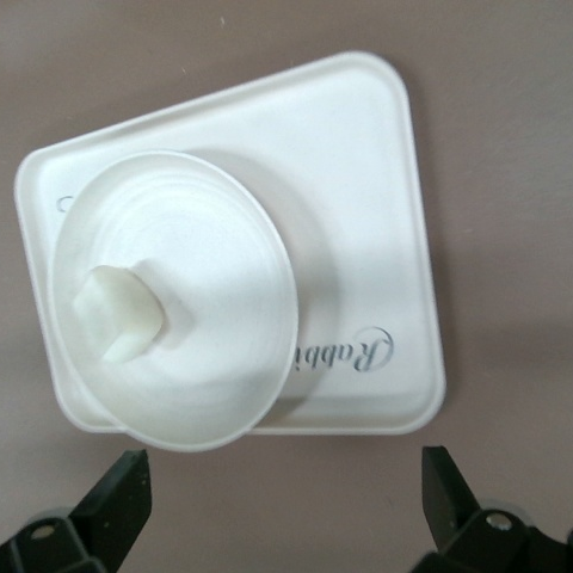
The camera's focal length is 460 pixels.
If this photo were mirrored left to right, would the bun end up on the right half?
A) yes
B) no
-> A)
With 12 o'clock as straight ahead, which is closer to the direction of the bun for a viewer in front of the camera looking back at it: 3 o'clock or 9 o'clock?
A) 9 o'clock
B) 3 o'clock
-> B)
